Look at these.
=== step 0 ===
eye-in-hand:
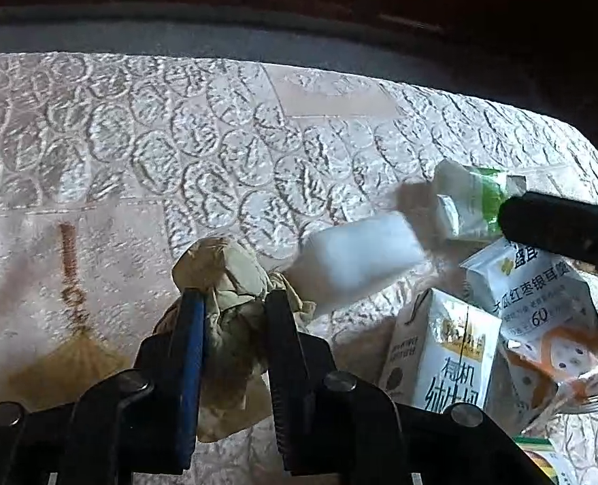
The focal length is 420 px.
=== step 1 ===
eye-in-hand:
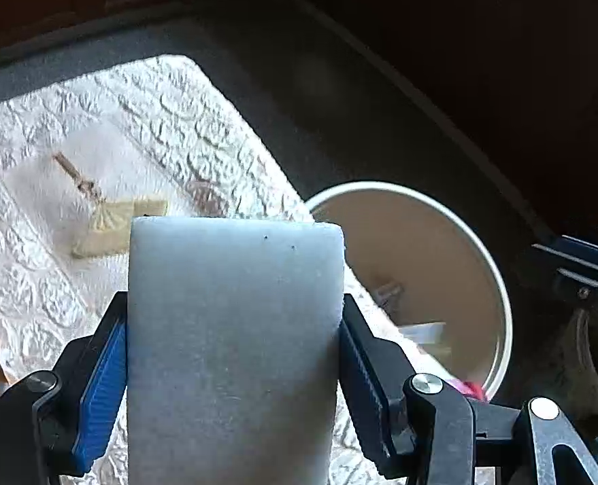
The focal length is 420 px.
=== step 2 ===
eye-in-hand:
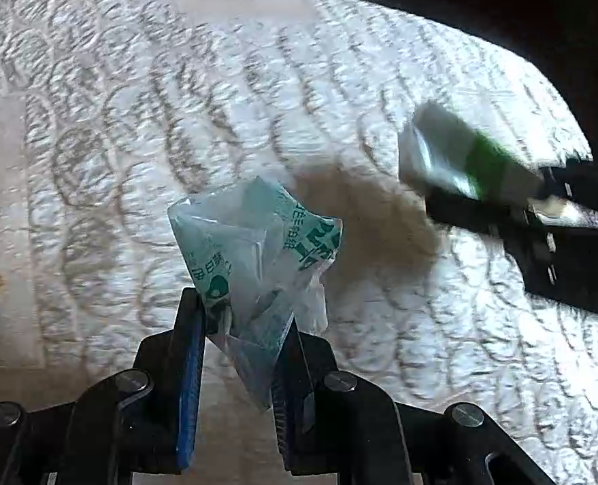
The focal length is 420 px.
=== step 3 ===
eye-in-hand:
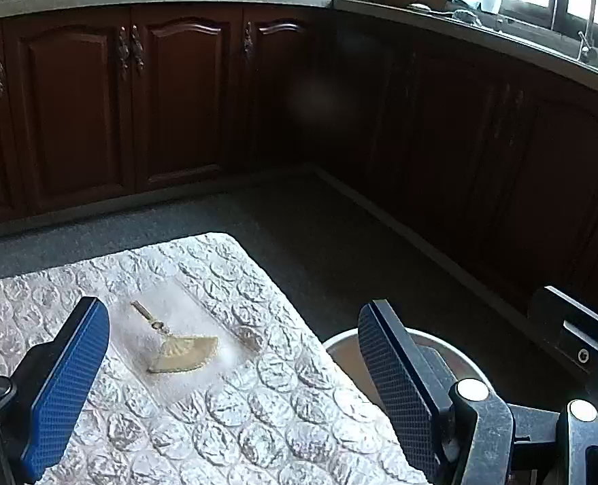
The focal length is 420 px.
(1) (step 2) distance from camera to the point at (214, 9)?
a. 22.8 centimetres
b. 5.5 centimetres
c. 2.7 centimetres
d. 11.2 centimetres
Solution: a. 22.8 centimetres
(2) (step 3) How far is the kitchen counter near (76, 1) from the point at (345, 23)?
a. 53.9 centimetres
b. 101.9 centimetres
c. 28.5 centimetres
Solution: b. 101.9 centimetres
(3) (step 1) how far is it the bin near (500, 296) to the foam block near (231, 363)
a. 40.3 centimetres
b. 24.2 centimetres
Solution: a. 40.3 centimetres
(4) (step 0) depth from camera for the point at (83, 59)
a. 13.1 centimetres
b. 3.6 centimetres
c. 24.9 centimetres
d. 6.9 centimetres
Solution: c. 24.9 centimetres
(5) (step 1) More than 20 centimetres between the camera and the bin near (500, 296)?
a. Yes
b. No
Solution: a. Yes
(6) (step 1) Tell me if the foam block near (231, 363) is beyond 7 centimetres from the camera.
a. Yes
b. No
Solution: a. Yes
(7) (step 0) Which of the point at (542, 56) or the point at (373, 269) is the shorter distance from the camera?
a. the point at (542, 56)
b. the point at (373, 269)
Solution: b. the point at (373, 269)
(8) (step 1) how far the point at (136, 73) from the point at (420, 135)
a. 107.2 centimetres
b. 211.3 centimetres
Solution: a. 107.2 centimetres
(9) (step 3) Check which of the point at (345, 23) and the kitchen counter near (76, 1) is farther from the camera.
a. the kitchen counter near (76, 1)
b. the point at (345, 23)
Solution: b. the point at (345, 23)
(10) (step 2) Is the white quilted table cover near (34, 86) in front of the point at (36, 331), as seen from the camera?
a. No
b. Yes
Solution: a. No
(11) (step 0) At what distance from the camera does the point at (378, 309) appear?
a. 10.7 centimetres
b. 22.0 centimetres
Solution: b. 22.0 centimetres
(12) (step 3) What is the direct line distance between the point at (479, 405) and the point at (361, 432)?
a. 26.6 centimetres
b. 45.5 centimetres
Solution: a. 26.6 centimetres
